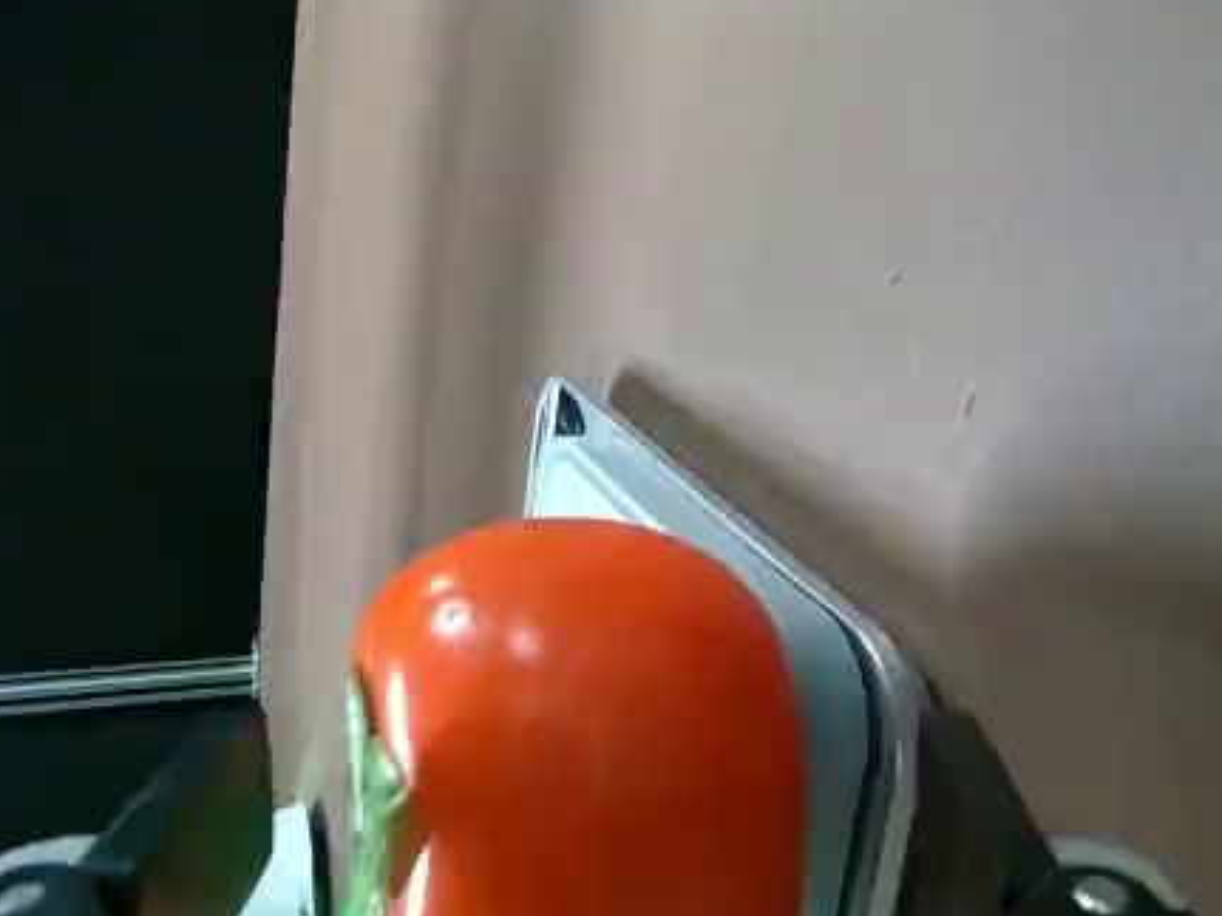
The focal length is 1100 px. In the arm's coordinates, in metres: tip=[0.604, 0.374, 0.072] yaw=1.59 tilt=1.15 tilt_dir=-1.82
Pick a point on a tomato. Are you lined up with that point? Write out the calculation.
Tomato: pixel (574, 775)
Where the gripper would land if lowered straight down: (601, 721)
Gap right in the picture: about 0.012 m, ignoring height (the point only appears left of the landing spot because of the viewpoint)
Gap up in the picture: about -0.004 m
Picture right, in the arm's axes = (cos(yaw), sin(yaw)) = (cos(1.59), sin(1.59)) = (-0.019, 1.000)
Picture up, in the arm's axes = (-sin(yaw), cos(yaw)) = (-1.000, -0.019)
Move = gap right * picture right + gap up * picture up = 0.012 * (-0.019, 1.000) + (-0.004) * (-1.000, -0.019) = (0.004, 0.012) m
New position = tip + move = (0.604, 0.374) + (0.004, 0.012) = (0.608, 0.386) m
Length of the move = sqrt(0.004^2 + 0.012^2) = 0.013 m
Lined up (within 0.02 m)? 0.013 < 0.02, so yes
